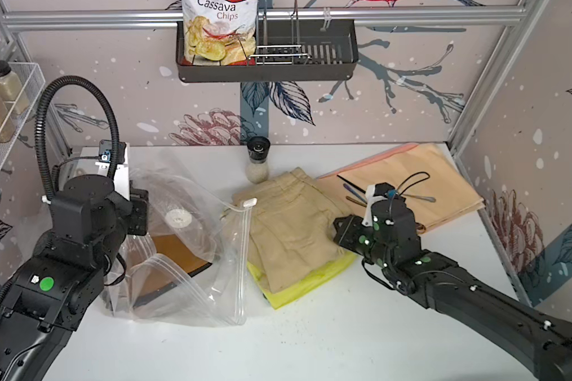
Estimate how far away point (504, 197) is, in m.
1.058
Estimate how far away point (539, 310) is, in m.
0.940
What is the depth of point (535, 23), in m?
0.942
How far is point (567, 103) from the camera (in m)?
0.836
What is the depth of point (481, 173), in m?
1.156
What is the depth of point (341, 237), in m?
0.774
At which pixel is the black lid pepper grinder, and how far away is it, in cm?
(258, 146), 107.8 cm
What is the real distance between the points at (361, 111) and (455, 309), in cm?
75.9
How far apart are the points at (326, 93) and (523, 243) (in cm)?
62.5
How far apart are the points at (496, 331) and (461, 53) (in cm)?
81.5
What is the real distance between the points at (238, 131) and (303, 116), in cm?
20.0
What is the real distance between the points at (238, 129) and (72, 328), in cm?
87.3
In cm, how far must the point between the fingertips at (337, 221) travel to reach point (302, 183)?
13.9
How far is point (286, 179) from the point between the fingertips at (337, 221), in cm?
18.3
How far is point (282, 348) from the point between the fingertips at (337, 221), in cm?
29.3
